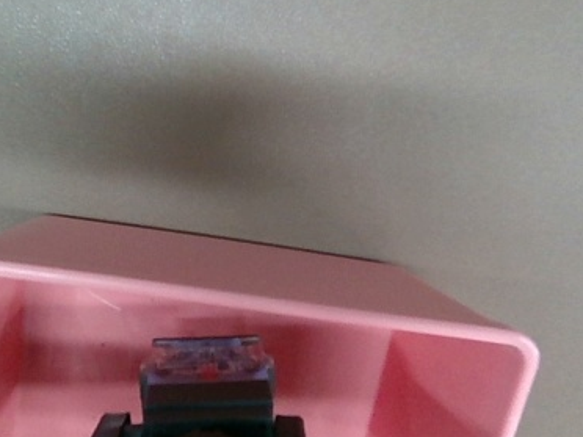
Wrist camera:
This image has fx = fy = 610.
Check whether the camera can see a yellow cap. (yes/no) no
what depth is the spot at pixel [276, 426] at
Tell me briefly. It's roughly 14.7 cm from the lens.
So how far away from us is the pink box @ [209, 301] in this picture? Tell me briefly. Depth: 13.7 cm.
